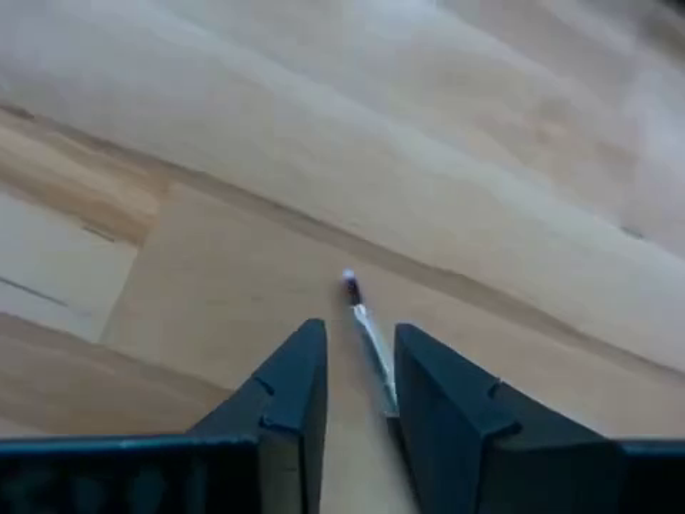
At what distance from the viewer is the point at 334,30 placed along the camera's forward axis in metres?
0.132

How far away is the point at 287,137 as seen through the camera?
0.405 feet

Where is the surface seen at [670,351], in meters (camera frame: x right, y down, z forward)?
(0.104, 0.030, 0.150)

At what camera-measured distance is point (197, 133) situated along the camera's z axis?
11.6 cm

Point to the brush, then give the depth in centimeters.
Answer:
(366, 331), 12.1 centimeters

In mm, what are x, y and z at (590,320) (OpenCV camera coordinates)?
(75, 19, 143)

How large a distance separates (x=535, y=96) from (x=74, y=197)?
0.451 ft

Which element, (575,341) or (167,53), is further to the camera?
(575,341)

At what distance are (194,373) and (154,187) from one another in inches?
1.81

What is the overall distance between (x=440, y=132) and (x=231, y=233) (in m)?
0.068

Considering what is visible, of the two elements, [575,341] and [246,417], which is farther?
[575,341]

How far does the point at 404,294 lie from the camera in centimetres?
12.6

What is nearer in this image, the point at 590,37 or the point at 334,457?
the point at 334,457

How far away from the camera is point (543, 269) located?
14.1 cm

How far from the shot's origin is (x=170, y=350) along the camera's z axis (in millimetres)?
107

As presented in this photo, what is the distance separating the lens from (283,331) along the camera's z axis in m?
0.115

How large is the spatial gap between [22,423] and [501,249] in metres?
0.129

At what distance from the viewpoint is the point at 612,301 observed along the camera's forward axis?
5.76 inches
